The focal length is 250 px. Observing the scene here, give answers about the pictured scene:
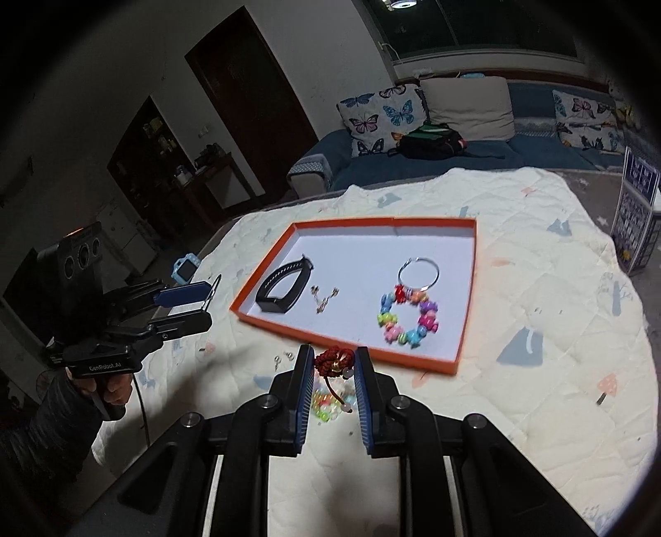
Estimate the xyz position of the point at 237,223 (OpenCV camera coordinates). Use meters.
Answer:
(-0.268, -0.178, 0.672)

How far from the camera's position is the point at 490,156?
3.438 feet

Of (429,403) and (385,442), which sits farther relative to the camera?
(429,403)

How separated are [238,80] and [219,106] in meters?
0.33

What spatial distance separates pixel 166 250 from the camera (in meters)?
3.56

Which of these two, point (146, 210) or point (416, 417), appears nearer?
point (416, 417)

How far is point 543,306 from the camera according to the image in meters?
0.18

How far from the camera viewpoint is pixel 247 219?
0.65m

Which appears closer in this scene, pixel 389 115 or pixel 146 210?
pixel 389 115

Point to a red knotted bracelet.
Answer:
(333, 359)

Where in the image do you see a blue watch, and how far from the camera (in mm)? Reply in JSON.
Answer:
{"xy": [186, 269], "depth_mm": 557}

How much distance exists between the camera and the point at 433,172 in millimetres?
1125

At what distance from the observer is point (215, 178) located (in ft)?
8.62

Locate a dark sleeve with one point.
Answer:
(46,417)

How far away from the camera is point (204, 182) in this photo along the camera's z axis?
2.11 meters

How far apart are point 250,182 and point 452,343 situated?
2.86m

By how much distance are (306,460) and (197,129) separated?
311.1 centimetres

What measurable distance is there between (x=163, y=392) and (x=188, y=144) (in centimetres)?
309.0

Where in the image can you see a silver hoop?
[418,273]

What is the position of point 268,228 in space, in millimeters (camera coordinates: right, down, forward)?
(-142, -129, 545)

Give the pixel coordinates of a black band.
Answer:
[285,287]

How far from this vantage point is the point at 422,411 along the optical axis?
7.3 cm
